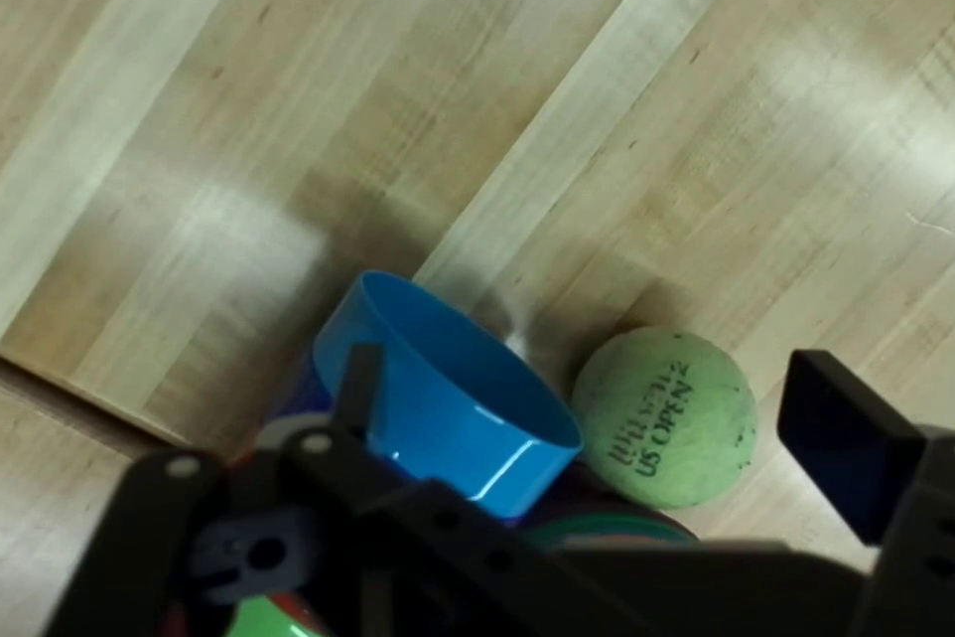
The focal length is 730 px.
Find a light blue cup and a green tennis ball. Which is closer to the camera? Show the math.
Light blue cup: at (475, 427), depth ~ 19.2 cm
Green tennis ball: at (664, 400), depth ~ 24.7 cm
Depths: 19.2 < 24.7
Closer to the camera: light blue cup
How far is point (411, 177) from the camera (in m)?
0.257
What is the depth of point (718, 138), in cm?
27.5
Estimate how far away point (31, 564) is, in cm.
28.2
